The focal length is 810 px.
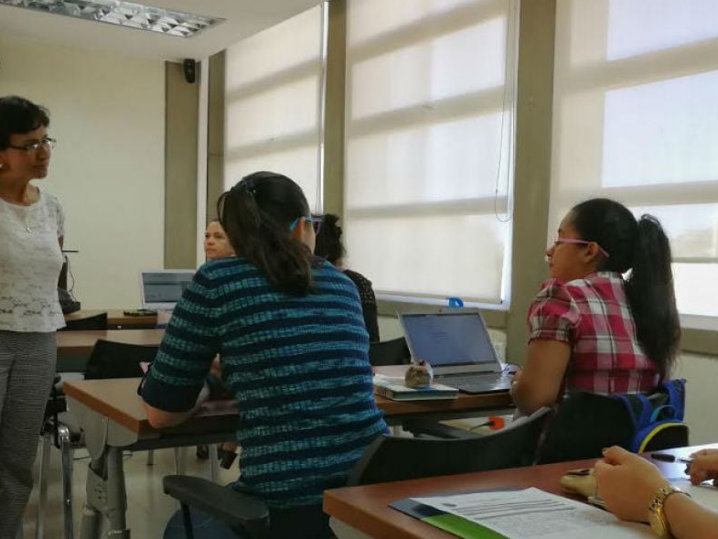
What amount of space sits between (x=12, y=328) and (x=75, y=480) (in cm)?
185

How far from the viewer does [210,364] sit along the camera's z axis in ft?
5.52

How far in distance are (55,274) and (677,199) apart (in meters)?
2.69

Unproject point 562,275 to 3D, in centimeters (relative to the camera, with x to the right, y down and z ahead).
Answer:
(60, 2, 238)

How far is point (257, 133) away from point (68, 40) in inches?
74.1

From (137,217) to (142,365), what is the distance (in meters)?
5.80

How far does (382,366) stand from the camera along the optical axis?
299cm

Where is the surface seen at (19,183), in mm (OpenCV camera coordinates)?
(-980, -248, 2365)

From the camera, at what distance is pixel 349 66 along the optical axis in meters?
6.03

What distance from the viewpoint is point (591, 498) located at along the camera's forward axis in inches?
43.6

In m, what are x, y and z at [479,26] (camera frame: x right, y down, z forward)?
(0.73, -1.46, 4.83)

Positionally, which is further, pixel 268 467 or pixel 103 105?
pixel 103 105

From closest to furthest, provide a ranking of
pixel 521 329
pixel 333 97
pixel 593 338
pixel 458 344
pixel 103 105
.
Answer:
pixel 593 338, pixel 458 344, pixel 521 329, pixel 333 97, pixel 103 105

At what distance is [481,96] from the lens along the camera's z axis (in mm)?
4811

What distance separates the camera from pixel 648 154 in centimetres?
379

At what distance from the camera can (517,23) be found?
456 cm

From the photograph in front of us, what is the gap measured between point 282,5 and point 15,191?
4.04m

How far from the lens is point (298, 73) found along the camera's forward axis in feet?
22.1

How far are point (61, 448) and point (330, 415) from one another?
4.94ft

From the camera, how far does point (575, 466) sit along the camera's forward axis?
4.46 ft

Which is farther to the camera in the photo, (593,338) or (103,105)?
(103,105)

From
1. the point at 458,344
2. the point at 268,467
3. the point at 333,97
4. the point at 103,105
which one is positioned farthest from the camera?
the point at 103,105

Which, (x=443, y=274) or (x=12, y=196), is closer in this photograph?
(x=12, y=196)
